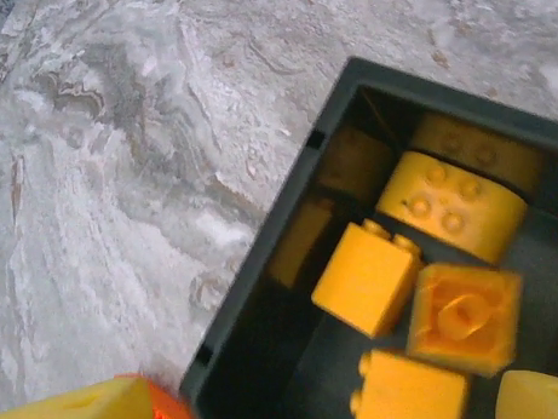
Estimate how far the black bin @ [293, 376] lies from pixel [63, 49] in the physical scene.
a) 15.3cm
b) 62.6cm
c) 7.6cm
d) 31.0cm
d)
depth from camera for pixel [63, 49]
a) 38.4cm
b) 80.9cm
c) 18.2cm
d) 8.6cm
a)
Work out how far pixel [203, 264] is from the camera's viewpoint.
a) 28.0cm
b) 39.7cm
a)
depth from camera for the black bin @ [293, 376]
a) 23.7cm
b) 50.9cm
a)
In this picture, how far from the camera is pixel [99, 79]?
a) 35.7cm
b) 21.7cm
a)
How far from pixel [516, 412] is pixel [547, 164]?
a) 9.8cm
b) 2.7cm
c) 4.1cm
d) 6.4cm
a)
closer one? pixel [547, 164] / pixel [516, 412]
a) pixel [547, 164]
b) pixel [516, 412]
b)
